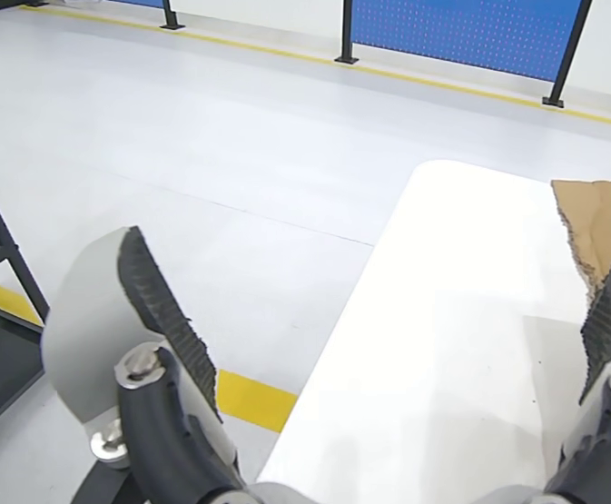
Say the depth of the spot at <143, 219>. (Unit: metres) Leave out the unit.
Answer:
1.580
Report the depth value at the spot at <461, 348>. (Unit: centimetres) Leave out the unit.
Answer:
29.0
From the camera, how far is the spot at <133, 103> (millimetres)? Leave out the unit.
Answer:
2318
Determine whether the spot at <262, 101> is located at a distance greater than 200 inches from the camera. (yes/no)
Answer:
no
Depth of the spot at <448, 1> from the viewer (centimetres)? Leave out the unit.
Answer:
251.8
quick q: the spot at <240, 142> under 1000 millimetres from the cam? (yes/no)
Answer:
no
